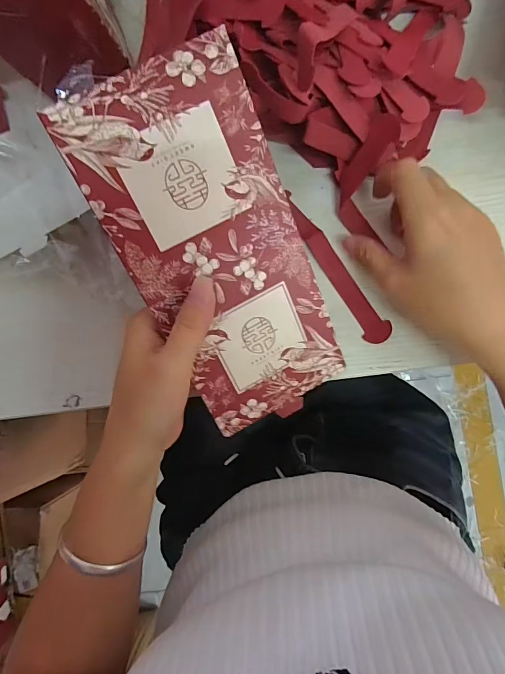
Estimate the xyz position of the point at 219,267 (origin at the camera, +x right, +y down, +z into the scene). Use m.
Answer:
(-0.019, -0.040, 0.222)

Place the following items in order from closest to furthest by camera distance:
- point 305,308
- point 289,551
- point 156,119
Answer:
point 156,119, point 305,308, point 289,551

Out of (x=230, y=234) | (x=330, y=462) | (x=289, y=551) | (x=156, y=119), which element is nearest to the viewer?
(x=156, y=119)

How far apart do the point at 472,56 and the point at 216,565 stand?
0.43m

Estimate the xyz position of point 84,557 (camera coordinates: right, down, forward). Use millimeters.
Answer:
(-108, 141, 245)

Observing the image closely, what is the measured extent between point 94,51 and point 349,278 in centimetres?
23.2

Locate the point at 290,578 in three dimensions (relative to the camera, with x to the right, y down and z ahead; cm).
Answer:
(2.6, 16.6, 26.3)

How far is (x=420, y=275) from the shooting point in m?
0.23

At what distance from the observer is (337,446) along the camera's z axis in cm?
41.4

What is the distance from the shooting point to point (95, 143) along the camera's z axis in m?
0.19

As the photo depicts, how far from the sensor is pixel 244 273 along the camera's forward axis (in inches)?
8.98

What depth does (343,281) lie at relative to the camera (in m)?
0.28

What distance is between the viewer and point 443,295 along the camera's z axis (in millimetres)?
225

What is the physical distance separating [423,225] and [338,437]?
26.0 centimetres

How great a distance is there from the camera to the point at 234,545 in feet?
0.98

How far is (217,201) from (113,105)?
2.60 inches

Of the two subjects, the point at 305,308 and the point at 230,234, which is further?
the point at 305,308

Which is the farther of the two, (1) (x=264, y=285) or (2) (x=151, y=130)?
(1) (x=264, y=285)

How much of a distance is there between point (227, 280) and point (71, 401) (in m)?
0.16

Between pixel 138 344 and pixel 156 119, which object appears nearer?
pixel 156 119

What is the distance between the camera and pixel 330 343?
10.42 inches

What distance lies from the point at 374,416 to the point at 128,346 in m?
0.30

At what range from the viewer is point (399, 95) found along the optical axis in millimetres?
246
